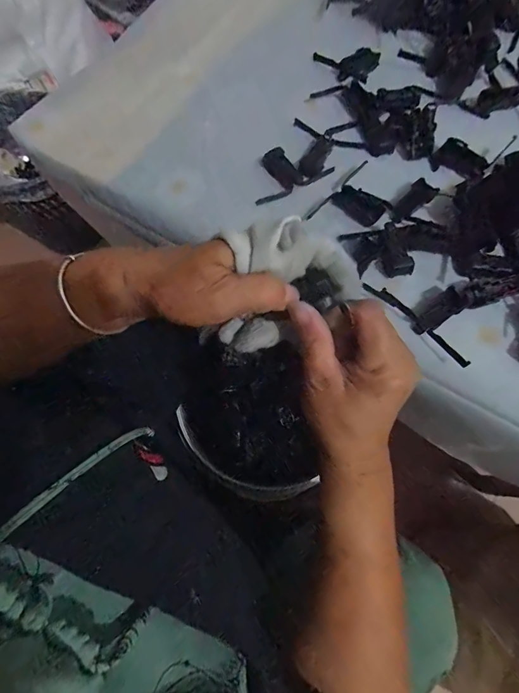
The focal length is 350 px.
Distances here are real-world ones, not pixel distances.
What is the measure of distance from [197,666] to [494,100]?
53.8cm

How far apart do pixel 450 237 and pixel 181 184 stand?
252mm

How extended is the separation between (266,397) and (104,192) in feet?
1.169

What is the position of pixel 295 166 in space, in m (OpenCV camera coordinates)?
(0.035, -0.174, 0.343)

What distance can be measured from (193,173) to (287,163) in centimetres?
9.1

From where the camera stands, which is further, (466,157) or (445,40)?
(445,40)

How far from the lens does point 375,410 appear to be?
0.683ft

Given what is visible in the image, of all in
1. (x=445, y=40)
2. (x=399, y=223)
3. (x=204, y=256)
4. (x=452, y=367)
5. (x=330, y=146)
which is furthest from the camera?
(x=445, y=40)

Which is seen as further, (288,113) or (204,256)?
(288,113)

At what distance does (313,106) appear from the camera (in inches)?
14.76

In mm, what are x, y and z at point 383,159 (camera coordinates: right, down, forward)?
(123, -185, 351)

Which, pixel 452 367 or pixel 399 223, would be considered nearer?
pixel 452 367

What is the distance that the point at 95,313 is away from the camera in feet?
0.790

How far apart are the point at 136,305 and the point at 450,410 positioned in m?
0.274

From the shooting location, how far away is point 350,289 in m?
0.221

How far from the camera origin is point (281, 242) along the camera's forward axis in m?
0.196

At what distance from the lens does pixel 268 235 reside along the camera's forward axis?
196 mm

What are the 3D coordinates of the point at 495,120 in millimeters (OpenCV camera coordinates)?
(244, -233, 365)

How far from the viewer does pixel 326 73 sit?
0.390m

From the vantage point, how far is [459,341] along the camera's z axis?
0.291m

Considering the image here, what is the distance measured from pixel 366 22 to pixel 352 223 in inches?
11.11

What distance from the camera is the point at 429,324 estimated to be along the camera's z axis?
28.3 cm

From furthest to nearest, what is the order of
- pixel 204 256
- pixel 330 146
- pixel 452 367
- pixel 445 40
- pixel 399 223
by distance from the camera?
pixel 445 40, pixel 330 146, pixel 399 223, pixel 452 367, pixel 204 256
